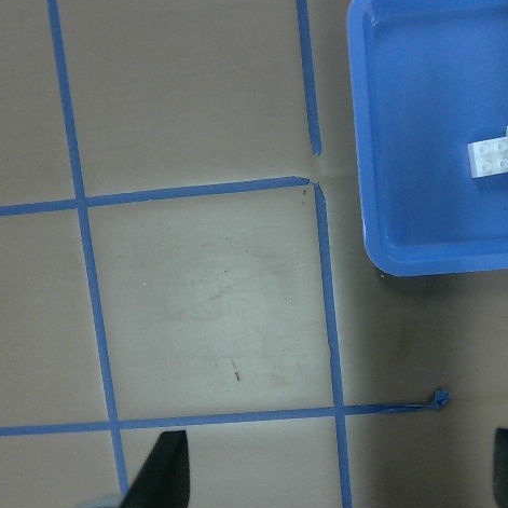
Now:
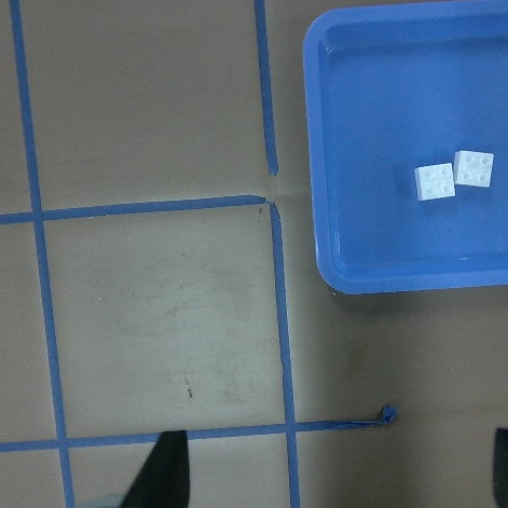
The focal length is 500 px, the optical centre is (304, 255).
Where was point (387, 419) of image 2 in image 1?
[439, 402]
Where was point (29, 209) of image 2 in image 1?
[73, 196]
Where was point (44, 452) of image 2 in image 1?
[97, 434]
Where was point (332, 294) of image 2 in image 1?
[381, 277]
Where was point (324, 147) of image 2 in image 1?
[371, 123]
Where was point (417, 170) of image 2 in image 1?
[471, 146]
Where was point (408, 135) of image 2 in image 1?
[460, 107]
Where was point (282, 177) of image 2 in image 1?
[326, 157]
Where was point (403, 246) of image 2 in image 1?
[455, 225]
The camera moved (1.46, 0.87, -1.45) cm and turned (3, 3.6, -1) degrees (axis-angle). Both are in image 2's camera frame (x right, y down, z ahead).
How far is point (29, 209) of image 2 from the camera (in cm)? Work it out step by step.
Same point in image 1: (73, 196)
Lens distortion: small
Without the rotation = (73, 196) rotated by (-3, -3.6, 1) degrees = (36, 217)
Shift in y = 217 - 209 = 8 px, too small to triangulate
Estimated depth: about 50.8 cm
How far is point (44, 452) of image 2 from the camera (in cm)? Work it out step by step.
Same point in image 1: (97, 434)
Lens distortion: small
Without the rotation = (97, 434) rotated by (-3, -3.6, 1) degrees = (51, 466)
Shift in y = 466 - 452 = 14 px
Pixels from centre = 466 - 255 = 211 px
Depth = (focal length * move down - pixels from centre * move ahead) / shift = (500 * 0.87 - 211 * (-1.45)) / 14 = (435 - (-305.95)) / 14 = 740.95 / 14 = 52.9 cm
